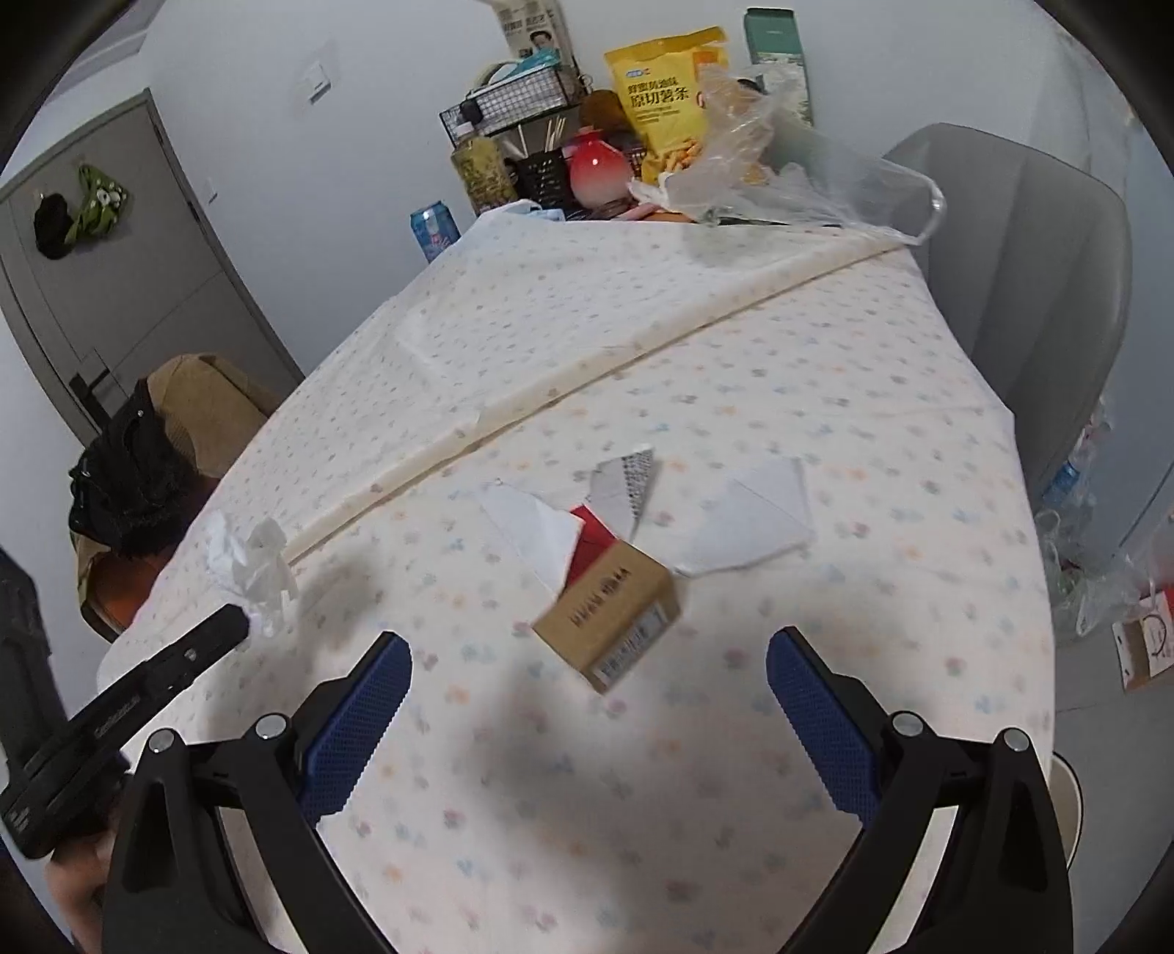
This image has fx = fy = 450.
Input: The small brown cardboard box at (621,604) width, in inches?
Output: 1.8
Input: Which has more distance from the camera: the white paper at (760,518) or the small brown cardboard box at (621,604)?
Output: white paper
